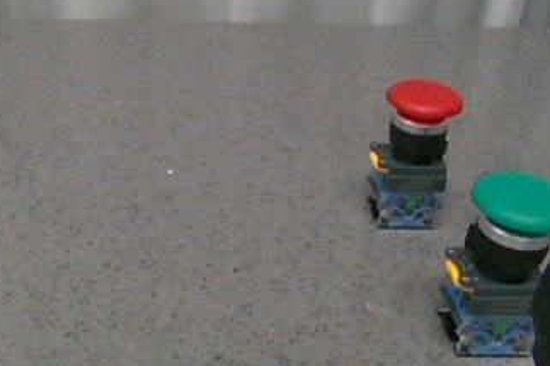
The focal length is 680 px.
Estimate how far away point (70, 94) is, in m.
0.525
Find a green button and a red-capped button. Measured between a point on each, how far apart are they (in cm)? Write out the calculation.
Green button: pixel (521, 201), depth ≈ 26.2 cm
Red-capped button: pixel (423, 99), depth ≈ 34.2 cm
Difference in the image plane ≈ 4.7 cm
Depth difference = 34.2 - 26.2 = 8.0 cm
Total distance = √(difference in the image plane² + depth difference²) = √(4.7² + 8.0²) = 9.3 cm
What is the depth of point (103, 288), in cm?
32.8
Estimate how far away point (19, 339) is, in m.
0.298
